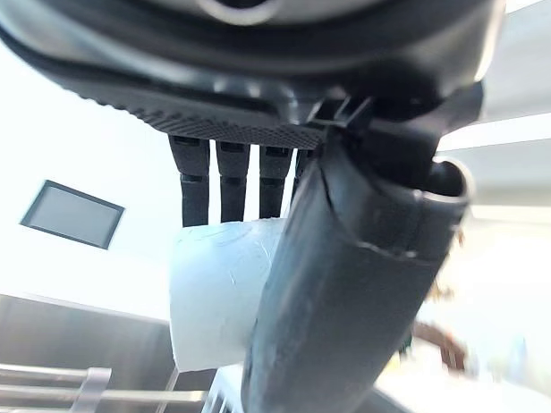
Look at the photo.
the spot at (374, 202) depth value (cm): 4.8
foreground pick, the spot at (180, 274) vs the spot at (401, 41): spot at (401, 41)
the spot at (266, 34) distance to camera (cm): 4.3
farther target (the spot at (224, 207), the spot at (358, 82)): spot at (224, 207)
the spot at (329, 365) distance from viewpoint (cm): 6.6
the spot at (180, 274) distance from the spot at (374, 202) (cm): 7.9
